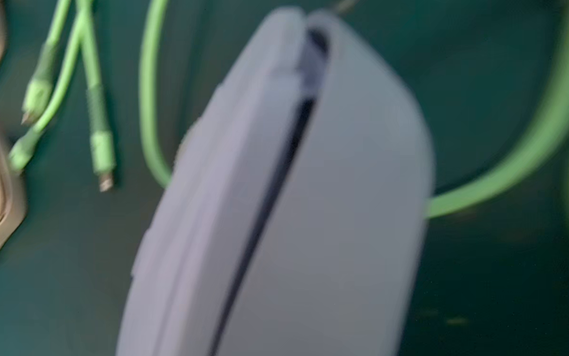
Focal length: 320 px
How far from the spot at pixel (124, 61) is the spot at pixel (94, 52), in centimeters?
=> 1.9 centimeters
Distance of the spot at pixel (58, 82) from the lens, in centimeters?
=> 13.6 centimeters
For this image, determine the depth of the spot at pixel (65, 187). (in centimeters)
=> 14.0 centimeters
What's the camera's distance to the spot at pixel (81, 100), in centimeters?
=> 13.3 centimeters
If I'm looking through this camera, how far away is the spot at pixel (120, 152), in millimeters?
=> 122 millimeters
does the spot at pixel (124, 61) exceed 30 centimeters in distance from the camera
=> no
